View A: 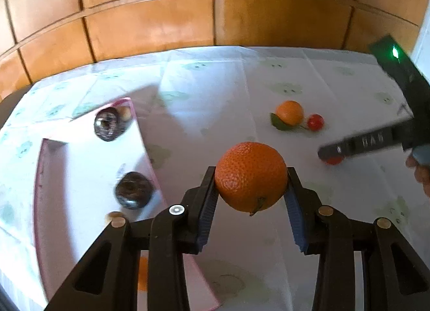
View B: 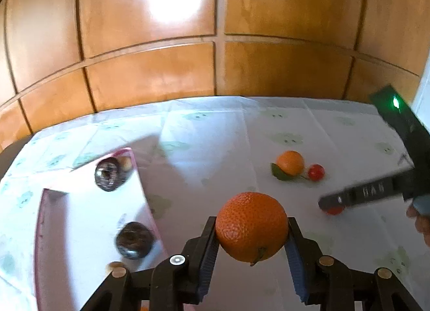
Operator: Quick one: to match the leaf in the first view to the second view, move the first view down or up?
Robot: down
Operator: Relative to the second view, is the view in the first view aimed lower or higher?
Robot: lower
